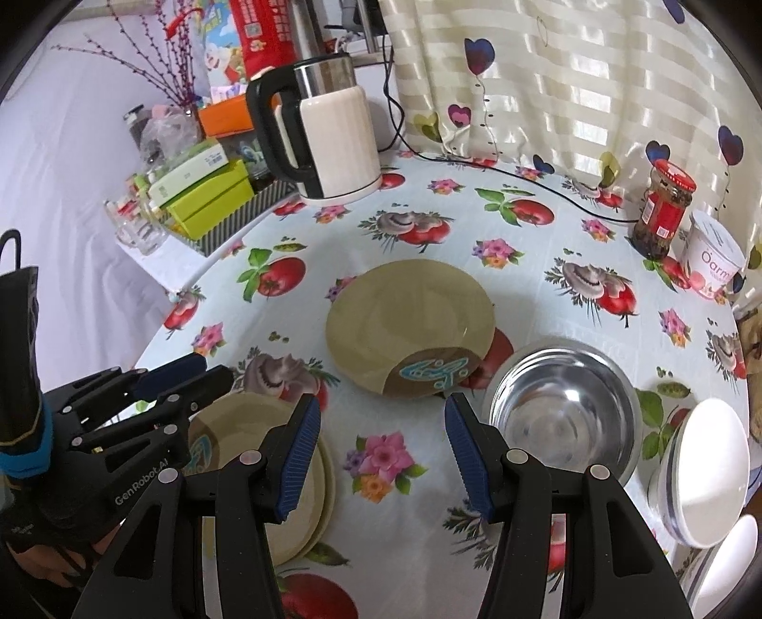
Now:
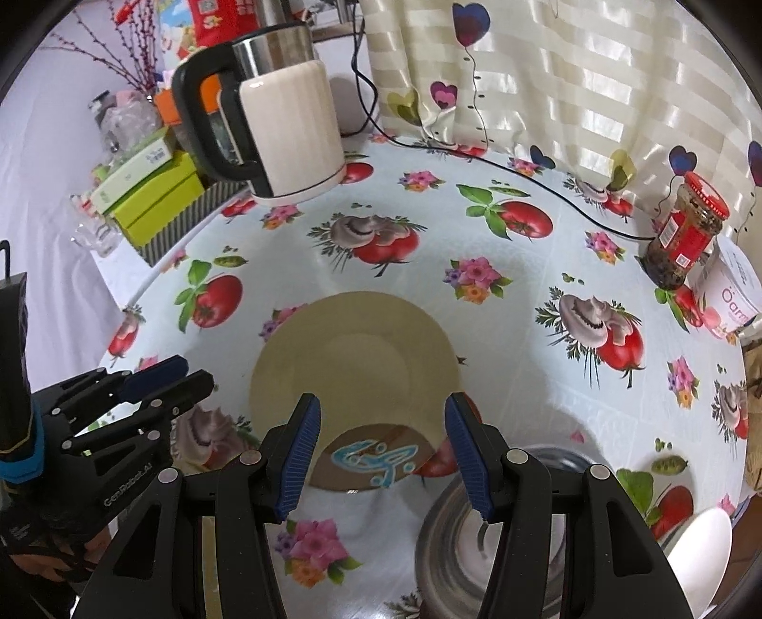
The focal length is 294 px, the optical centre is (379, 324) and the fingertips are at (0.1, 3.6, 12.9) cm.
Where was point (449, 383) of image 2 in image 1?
[486, 319]
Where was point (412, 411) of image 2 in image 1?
[459, 338]
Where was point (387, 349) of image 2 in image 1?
[436, 298]
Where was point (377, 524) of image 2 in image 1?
[440, 431]
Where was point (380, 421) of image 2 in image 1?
[435, 346]
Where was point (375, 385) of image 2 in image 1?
[428, 324]
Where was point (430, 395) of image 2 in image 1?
[472, 328]
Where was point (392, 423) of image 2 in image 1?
[445, 346]
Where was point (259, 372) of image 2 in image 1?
[329, 324]
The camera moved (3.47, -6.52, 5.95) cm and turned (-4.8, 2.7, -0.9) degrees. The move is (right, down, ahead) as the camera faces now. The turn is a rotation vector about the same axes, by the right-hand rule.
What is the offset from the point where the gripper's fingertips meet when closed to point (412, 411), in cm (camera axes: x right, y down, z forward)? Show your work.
In image 1: (459, 338)
Lens distortion: small
Without the rotation = (459, 338) rotated by (4.8, -2.7, 0.9) degrees = (444, 314)
Parallax in y = 314 - 411 = -97 px
Pixels from centre = 314 - 324 = -10 px
Depth = (focal length * move down - pixels from centre * move ahead) / parallax = (294 * (-6.52) - (-10) * 5.95) / (-97) = (-1916.88 - (-59.5)) / (-97) = -1857.38 / (-97) = 19.1 cm
Right of the camera ~ 2.2 cm
Down from the camera ~ 5.9 cm
Offset = (right, down, depth) - fingertips = (2.2, 5.9, 19.1) - (0.1, 3.6, 12.9) = (2.1, 2.3, 6.2) cm
Between the fingers? no
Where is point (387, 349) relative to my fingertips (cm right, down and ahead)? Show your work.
In image 1: (436, 298)
Lens distortion: small
Without the rotation = (436, 298) rotated by (4.8, -2.7, 0.9) degrees = (423, 274)
Parallax in y = 274 - 349 = -75 px
Pixels from centre = 274 - 324 = -50 px
Depth = (focal length * move down - pixels from centre * move ahead) / parallax = (294 * (-6.52) - (-50) * 5.95) / (-75) = (-1916.88 - (-297.5)) / (-75) = -1619.38 / (-75) = 21.6 cm
Right of the camera = (x - centre x) * depth / focal length = (387 - 379) * 21.6 / 294 = 0.6 cm
Down from the camera = (y - centre y) * depth / focal length = (349 - 324) * 21.6 / 294 = 1.8 cm
Offset = (right, down, depth) - fingertips = (0.6, 1.8, 21.6) - (0.1, 3.6, 12.9) = (0.5, -1.8, 8.7) cm
Between the fingers? no
